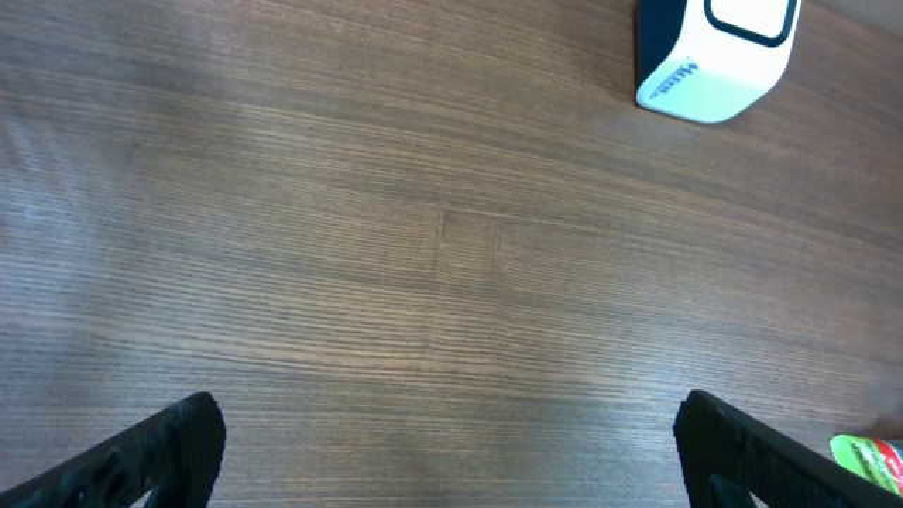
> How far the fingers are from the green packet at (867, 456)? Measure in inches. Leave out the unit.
15.1
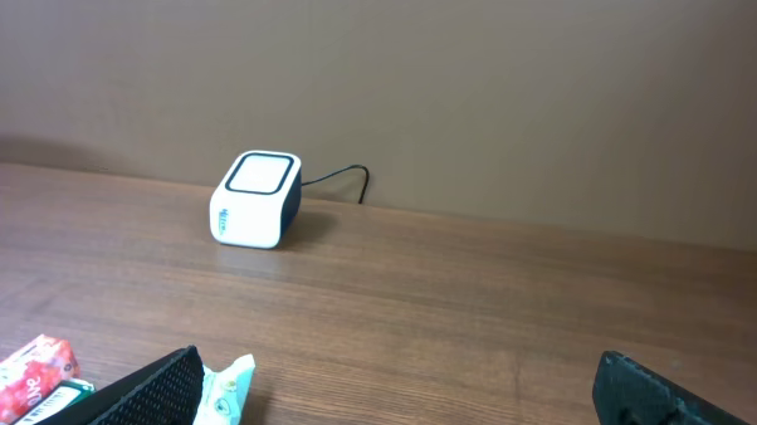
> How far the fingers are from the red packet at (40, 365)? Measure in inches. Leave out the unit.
11.2
